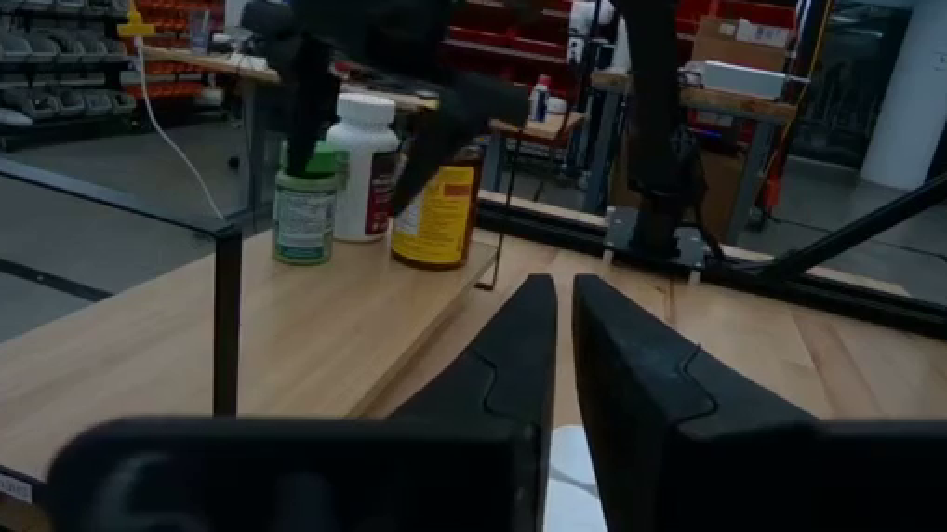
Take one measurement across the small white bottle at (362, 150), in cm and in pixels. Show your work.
True size ≈ 13.1 cm
Edges: (362, 95), (362, 240)
Size in the image = 240 − 95 = 145 px
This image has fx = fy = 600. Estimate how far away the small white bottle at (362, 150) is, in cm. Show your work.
Distance = focal length × true size / size in the image = 600 × 13.1 / 145 = 54.2 cm
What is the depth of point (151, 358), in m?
0.342
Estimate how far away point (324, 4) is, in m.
0.303
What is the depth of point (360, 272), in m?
0.501
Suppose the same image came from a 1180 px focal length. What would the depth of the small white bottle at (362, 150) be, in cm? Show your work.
Distance = focal length × true size / size in the image = 1180 × 13.1 / 145 = 106.6 cm
